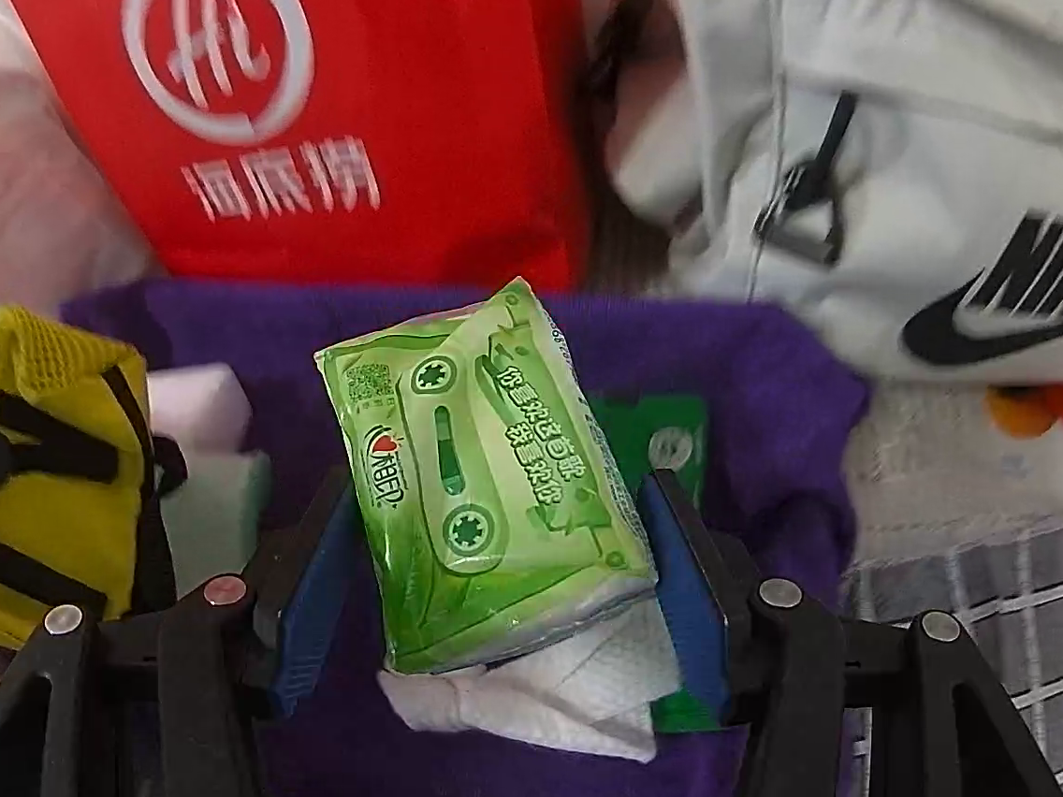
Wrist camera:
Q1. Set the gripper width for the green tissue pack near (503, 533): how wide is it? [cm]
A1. Around 4.9 centimetres, I'd say.

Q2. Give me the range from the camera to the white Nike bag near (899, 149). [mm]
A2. Estimated at 150 millimetres.

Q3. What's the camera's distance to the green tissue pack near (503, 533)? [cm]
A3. It's 9.8 centimetres away.

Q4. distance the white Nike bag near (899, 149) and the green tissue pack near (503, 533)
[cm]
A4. Looks like 16.9 centimetres.

